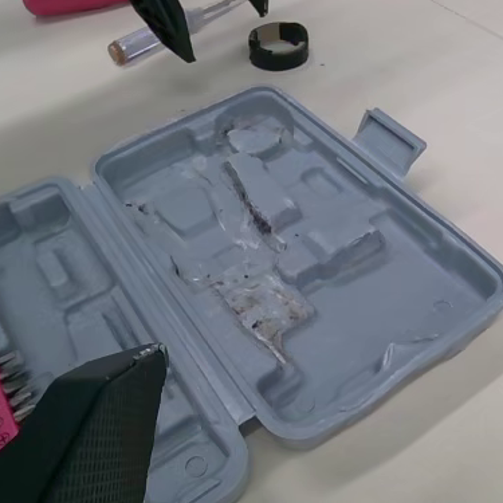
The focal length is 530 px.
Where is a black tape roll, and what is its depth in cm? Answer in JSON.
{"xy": [291, 32], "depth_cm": 37.3}
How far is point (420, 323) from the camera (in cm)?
22.4
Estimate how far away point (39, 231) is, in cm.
27.3
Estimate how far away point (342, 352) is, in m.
0.218
